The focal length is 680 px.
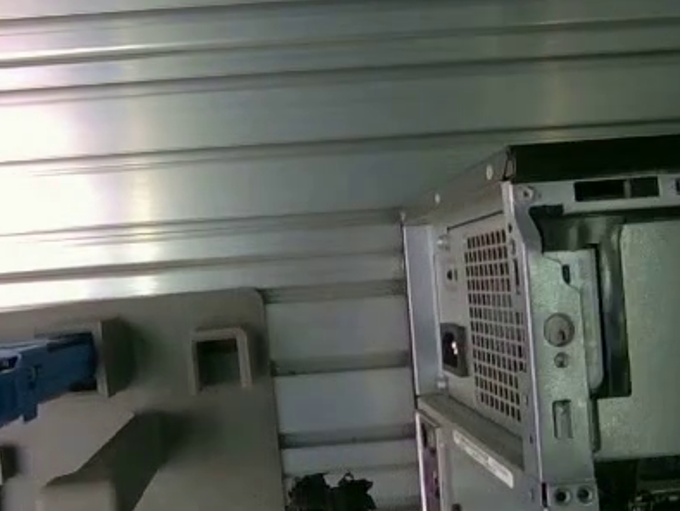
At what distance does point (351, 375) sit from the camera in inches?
14.60

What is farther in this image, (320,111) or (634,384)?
(320,111)

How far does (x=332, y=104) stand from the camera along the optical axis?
377 mm

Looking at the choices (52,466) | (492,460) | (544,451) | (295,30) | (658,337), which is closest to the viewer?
(544,451)

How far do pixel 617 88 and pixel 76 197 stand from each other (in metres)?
0.304

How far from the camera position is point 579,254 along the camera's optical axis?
21.1 cm

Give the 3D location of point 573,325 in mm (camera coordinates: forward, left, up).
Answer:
(209, -69, -21)

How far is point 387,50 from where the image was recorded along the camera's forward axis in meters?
0.381

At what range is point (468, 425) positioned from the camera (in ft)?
0.952

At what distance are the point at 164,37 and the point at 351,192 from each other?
0.437 feet

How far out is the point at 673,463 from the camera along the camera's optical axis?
365 millimetres

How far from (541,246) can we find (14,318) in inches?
10.79

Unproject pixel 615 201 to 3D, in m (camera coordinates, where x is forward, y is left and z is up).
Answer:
(0.217, -0.084, 0.017)

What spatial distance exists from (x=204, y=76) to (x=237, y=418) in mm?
186

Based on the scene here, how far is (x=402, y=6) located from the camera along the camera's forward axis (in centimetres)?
38.3

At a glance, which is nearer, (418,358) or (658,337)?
(658,337)

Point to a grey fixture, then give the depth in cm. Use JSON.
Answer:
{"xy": [163, 447], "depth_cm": 35.3}

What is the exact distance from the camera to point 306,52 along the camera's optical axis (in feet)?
1.235
